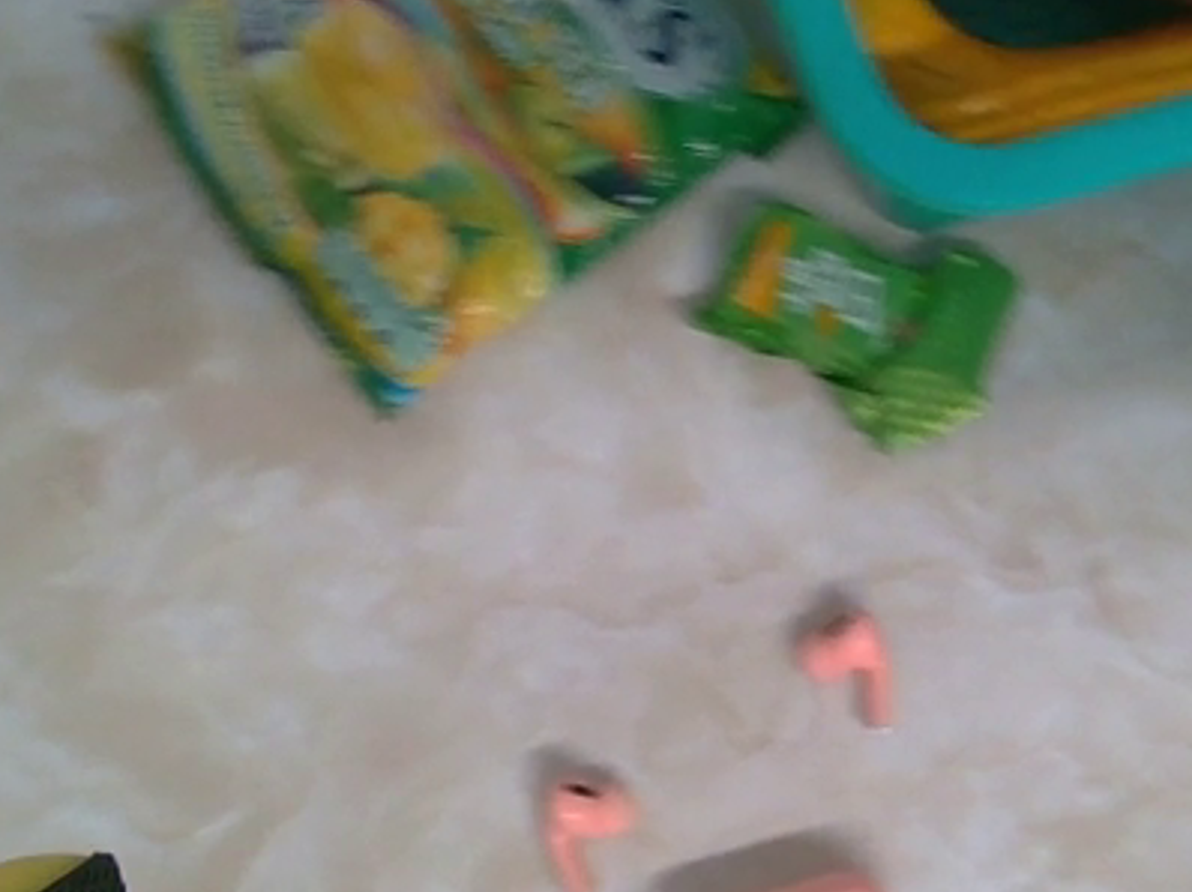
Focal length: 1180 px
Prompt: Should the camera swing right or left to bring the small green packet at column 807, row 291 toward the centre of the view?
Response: Right.

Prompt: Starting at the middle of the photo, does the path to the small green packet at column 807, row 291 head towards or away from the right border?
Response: Towards.

